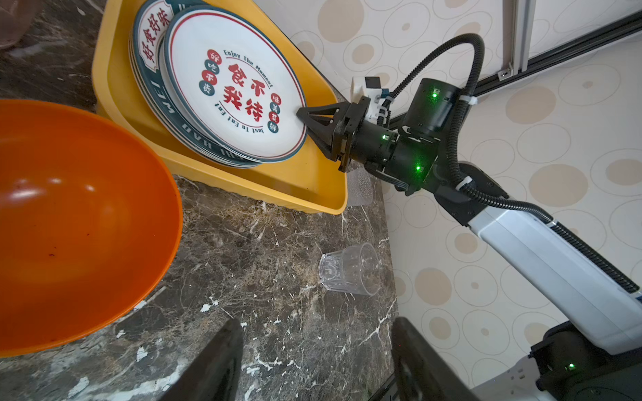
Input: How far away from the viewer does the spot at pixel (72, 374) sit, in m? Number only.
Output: 0.17
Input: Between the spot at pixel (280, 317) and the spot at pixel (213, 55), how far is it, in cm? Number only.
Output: 34
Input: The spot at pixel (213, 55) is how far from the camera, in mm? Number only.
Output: 278
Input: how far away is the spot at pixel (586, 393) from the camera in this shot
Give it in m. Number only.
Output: 0.24
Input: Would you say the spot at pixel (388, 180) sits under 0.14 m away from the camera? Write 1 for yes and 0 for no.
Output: 0
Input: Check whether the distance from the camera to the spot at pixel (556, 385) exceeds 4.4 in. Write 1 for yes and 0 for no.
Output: 1
